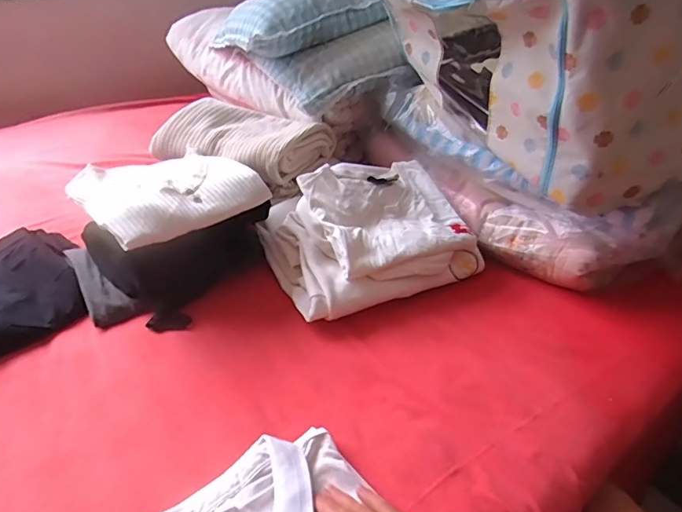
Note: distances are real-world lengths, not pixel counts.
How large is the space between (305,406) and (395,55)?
0.670m

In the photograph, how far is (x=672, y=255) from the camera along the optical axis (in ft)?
2.687

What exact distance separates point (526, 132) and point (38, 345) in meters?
0.731

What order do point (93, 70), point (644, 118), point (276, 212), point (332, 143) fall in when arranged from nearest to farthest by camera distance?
1. point (644, 118)
2. point (276, 212)
3. point (332, 143)
4. point (93, 70)

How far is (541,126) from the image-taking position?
62.7cm

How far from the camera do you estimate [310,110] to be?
0.864 metres

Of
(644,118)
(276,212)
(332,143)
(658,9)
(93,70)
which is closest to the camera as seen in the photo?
(658,9)

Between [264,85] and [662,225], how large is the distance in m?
0.764

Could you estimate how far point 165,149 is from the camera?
3.037 ft

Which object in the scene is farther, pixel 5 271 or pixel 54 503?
pixel 5 271

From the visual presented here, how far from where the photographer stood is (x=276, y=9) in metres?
0.873

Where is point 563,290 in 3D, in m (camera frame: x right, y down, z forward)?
(0.366, 0.056, 0.775)

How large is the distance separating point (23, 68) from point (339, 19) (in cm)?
92.7

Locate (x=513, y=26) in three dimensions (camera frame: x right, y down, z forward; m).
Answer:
(0.226, -0.301, 0.610)

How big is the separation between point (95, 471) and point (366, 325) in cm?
36.4

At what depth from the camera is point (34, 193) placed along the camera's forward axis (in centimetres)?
96.4

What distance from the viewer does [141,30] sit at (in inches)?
56.85

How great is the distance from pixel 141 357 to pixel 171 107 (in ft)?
2.536

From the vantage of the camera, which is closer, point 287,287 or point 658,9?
point 658,9

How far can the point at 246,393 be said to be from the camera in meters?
0.626

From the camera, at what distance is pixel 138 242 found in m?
0.617

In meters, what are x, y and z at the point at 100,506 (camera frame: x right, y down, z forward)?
(-0.245, 0.256, 0.522)
